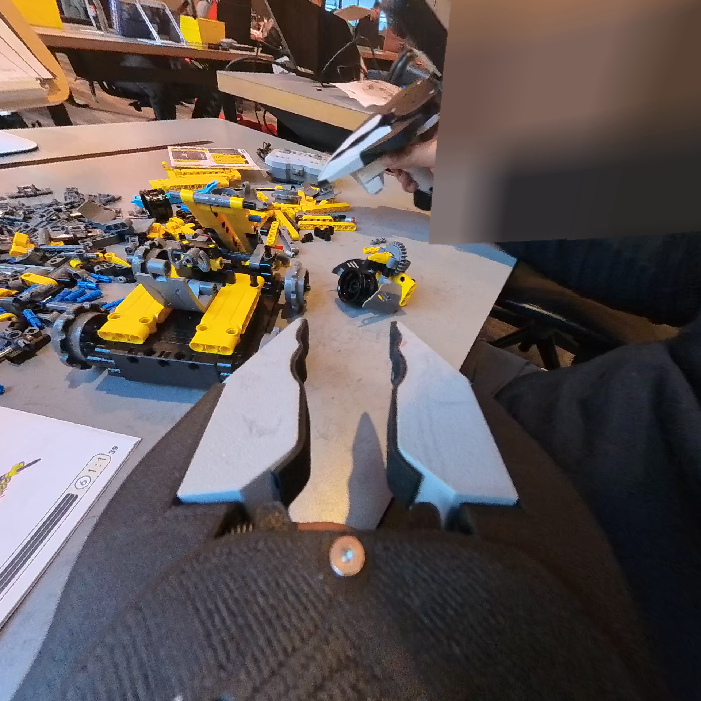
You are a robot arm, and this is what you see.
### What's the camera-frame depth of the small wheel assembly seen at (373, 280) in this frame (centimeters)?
24.9

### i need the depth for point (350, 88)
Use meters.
0.581

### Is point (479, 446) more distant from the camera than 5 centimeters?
yep

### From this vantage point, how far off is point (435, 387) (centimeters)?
9.2

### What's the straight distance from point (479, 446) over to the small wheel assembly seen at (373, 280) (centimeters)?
19.5

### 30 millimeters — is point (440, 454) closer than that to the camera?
nope

